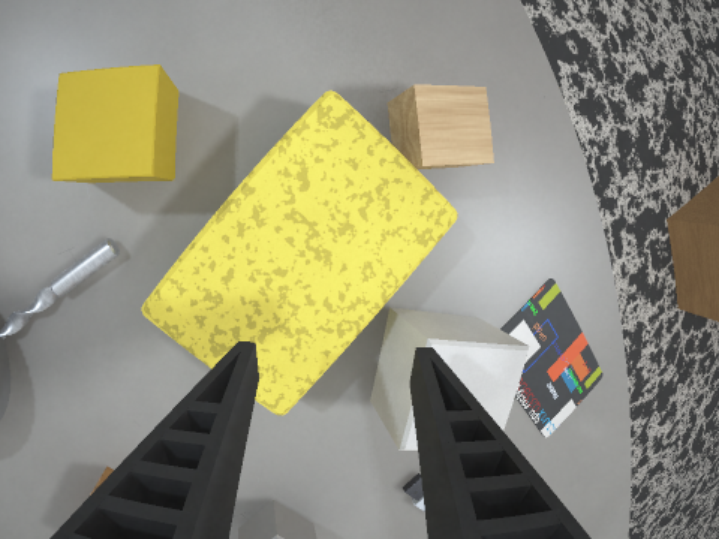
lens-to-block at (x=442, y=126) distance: 14 centimeters
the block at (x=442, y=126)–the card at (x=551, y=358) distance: 14 centimeters
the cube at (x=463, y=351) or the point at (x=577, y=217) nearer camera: the cube at (x=463, y=351)
